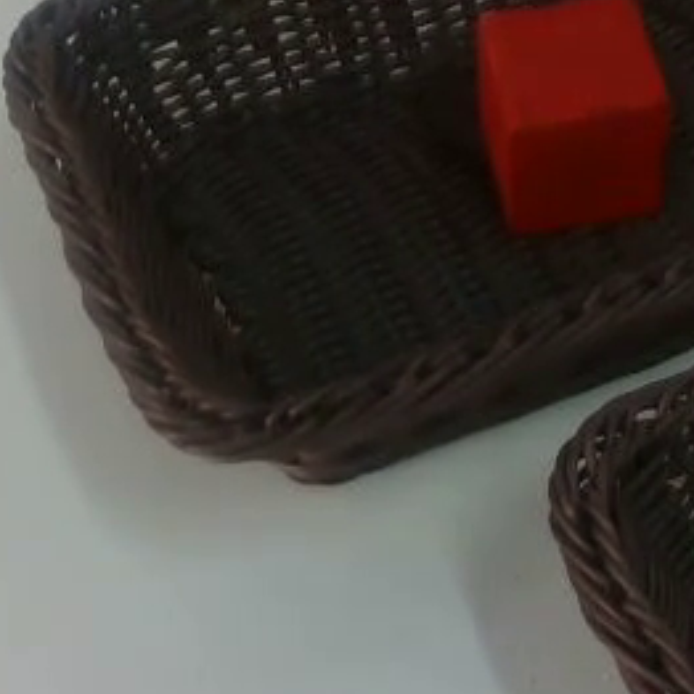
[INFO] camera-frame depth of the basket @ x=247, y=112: 54.5 cm
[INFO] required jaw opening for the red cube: 5.4 cm
